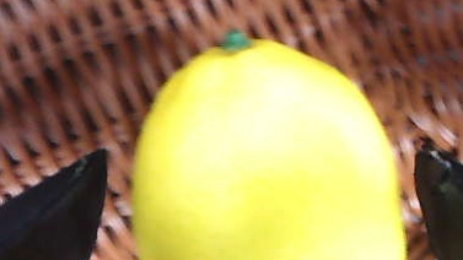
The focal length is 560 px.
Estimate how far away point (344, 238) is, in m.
0.104
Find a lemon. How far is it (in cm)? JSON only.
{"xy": [268, 211], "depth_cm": 10.3}
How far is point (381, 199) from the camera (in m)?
0.110
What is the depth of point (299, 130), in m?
0.107
